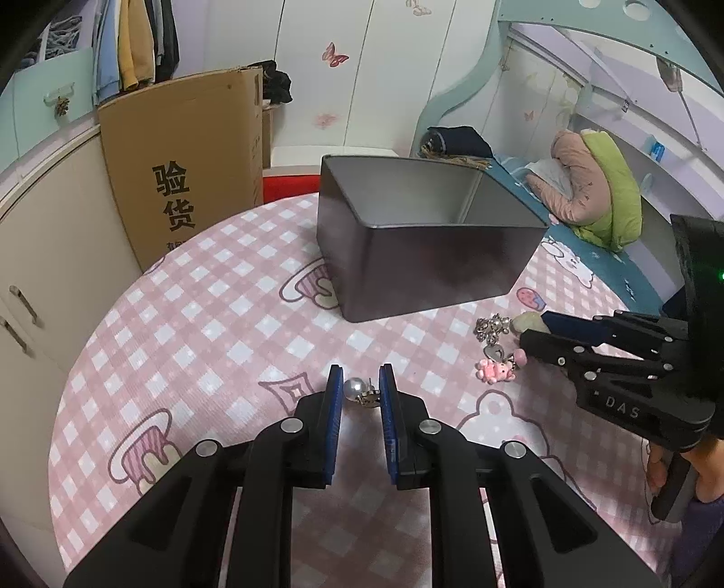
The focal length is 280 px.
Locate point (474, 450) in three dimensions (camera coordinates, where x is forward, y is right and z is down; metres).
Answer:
(0.065, 0.031, 0.041)

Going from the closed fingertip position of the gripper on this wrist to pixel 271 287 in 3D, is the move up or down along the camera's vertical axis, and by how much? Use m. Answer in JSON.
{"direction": "up", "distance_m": 0.045}

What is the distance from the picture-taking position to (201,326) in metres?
0.151

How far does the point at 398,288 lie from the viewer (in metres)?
0.160

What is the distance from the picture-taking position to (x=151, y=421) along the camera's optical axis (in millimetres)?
107

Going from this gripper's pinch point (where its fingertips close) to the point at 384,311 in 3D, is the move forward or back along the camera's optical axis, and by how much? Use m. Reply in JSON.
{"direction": "forward", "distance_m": 0.042}

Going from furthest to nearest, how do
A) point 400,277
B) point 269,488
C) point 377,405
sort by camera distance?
point 400,277
point 377,405
point 269,488

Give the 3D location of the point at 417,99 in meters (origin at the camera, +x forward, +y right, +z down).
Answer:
(1.182, 0.285, -1.087)

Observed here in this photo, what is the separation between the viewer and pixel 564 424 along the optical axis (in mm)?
139

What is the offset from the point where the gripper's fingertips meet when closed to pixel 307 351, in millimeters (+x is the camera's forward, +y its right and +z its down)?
(23, -31, -8)

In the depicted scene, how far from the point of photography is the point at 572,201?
1050 millimetres

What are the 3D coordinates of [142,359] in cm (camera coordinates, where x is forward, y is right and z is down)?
(12.7, -13.3, 3.4)

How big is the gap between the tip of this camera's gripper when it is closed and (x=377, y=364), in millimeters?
25

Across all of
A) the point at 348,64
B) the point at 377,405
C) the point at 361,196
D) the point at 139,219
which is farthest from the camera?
the point at 348,64

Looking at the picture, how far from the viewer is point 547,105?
1.199 meters

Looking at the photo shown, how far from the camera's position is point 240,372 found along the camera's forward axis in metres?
0.138

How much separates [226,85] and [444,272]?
0.671 metres

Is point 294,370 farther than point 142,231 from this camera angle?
No

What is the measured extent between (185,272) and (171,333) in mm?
55

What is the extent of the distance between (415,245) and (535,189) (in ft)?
5.129

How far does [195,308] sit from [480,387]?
0.186 m

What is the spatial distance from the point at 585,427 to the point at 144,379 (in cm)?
28.8

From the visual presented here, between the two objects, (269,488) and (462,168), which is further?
(462,168)

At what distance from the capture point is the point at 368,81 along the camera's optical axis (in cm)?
107.4

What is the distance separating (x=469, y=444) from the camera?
2.71 inches

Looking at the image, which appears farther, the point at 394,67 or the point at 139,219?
the point at 394,67

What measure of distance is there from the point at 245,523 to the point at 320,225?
0.190 metres
